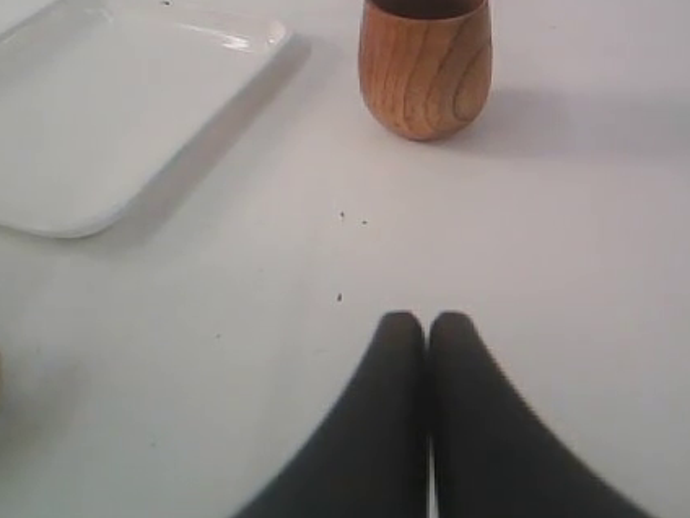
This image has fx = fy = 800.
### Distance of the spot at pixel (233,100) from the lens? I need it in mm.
~486 millimeters

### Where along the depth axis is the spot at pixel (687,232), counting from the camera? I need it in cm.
~39 centimeters

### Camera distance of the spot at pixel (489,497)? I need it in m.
~0.07 meters

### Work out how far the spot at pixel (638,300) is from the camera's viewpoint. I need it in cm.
~35 centimeters

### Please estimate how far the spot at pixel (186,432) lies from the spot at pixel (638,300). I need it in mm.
~199 millimeters

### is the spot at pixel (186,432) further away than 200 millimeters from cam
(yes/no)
yes

